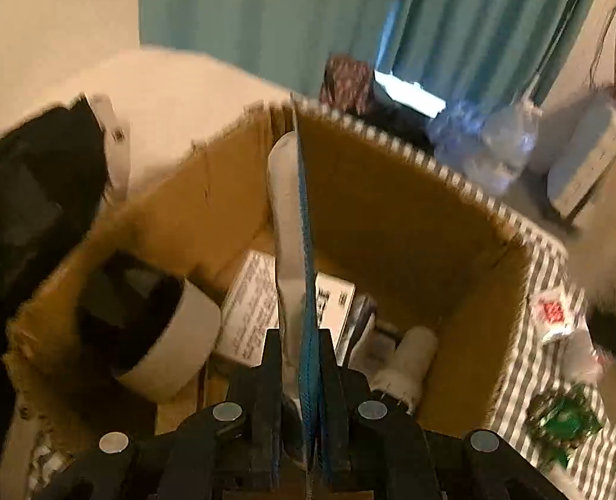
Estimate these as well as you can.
Estimate depth: the white hard-shell suitcase at x=587, y=165. -> 1.224 meters
So how far away from us is the open cardboard box at x=429, y=221 in this picture? -> 0.264 meters
For my depth test, please say which of the point at x=546, y=173 and the point at x=195, y=271 is the farther object. -> the point at x=546, y=173
How far back from the lens is the point at x=547, y=498? -> 0.046 meters
I'd like the distance from the camera to the point at x=579, y=344. -> 0.321 meters
which one is more distant the point at x=483, y=265 or the point at x=564, y=33 -> the point at x=564, y=33
What is the distance between the camera and the point at x=109, y=263? -> 0.187 meters
